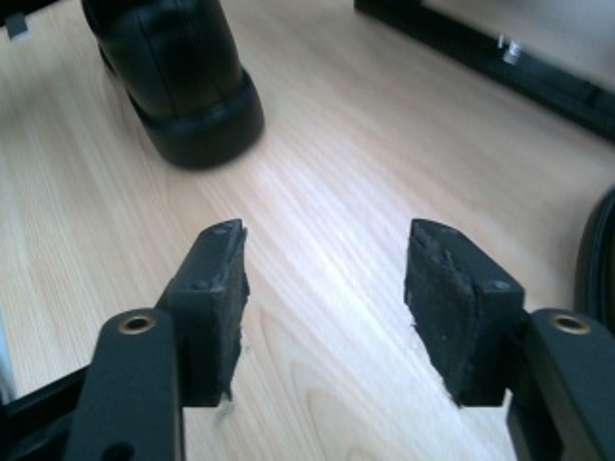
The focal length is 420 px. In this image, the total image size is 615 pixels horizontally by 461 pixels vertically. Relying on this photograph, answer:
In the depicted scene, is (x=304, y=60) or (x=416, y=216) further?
(x=304, y=60)

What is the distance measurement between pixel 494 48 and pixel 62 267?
1.037 ft

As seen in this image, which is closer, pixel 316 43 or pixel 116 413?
pixel 116 413

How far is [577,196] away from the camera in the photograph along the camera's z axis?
0.749 feet

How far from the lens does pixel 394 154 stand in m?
0.26

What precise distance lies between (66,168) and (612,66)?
380mm

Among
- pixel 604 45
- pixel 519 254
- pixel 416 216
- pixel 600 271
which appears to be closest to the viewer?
pixel 600 271

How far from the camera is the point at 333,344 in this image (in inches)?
7.94

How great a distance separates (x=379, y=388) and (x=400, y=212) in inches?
3.84

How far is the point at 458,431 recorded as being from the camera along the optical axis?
17.5cm

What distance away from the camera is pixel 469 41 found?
297 mm

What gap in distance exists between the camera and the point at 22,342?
0.23 metres

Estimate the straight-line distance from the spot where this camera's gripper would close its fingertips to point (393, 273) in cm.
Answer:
11.4

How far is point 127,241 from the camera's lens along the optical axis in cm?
25.3

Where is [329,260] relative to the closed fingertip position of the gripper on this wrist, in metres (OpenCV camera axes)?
(0.007, 0.010, 0.115)

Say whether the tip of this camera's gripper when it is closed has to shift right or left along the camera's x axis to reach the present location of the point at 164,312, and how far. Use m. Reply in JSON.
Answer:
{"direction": "left", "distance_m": 0.029}

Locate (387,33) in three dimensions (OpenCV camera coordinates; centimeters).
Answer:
(6.3, -15.6, 33.1)

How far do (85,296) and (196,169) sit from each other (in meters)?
0.10

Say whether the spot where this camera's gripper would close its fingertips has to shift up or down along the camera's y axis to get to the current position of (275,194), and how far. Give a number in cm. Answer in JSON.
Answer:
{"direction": "up", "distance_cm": 2.8}

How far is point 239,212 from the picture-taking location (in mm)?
254

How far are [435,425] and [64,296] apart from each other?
8.24 inches

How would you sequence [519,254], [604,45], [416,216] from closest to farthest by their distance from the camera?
1. [519,254]
2. [416,216]
3. [604,45]

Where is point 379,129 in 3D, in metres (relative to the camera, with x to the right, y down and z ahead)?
(0.047, -0.066, 0.275)

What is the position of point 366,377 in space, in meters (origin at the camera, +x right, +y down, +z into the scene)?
(0.026, 0.067, 0.191)

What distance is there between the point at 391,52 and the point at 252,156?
136 millimetres

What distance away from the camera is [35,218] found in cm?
27.5
